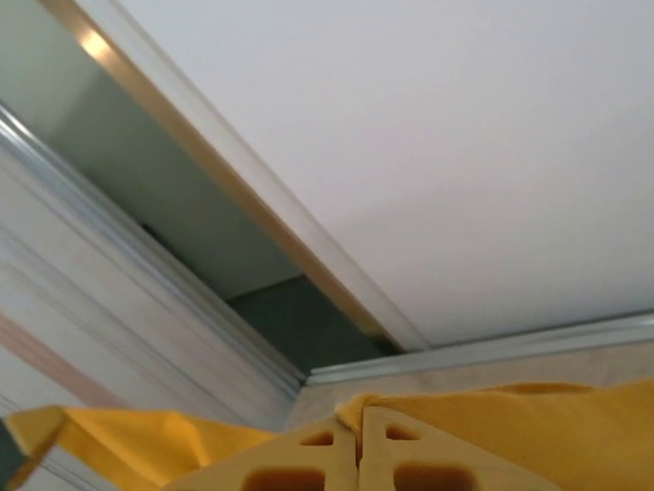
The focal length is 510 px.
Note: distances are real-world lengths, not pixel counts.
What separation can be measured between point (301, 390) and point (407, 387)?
0.283m

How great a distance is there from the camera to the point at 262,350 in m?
1.061

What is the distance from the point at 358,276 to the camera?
2.998 ft

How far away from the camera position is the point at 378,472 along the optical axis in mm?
67

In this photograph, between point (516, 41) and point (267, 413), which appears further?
point (267, 413)

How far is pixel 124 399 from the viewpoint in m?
0.884

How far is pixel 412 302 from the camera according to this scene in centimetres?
90.5

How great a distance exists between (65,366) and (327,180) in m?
0.513

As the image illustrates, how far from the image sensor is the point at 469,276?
79.6 centimetres

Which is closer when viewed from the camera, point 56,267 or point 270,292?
point 56,267

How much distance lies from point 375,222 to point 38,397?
1.909ft

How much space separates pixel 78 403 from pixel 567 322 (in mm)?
782

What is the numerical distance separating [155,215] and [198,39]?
3.235 metres

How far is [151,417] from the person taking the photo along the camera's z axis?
1.400ft

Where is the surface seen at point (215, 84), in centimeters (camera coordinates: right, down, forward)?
(-15.8, -23.0, 74.2)

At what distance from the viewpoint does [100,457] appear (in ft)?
1.365

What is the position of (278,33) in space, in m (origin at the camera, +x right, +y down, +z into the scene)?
(-0.060, -0.263, 0.640)

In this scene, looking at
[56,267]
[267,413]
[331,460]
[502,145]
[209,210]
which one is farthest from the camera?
[209,210]

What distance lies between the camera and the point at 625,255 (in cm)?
64.4

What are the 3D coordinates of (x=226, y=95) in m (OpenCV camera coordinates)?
(-0.144, -0.215, 0.748)

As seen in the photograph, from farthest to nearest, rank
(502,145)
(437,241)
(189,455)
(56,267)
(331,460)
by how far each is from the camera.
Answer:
(56,267), (437,241), (502,145), (189,455), (331,460)

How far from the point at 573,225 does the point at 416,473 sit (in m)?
0.657

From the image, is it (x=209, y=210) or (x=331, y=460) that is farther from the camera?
(x=209, y=210)
